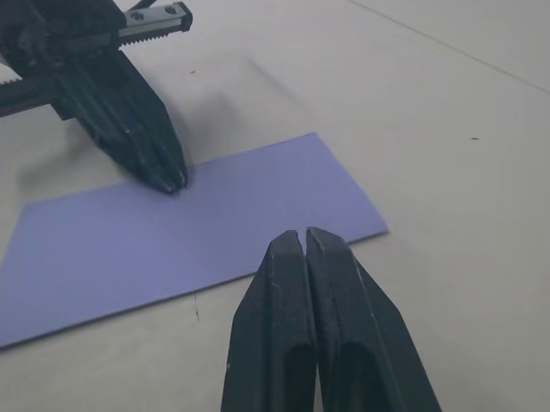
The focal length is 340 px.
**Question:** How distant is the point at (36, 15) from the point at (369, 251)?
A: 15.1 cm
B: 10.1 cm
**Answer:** A

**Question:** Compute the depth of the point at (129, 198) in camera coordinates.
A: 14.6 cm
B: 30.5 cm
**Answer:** A

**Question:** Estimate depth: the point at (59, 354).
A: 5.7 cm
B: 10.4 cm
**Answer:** B

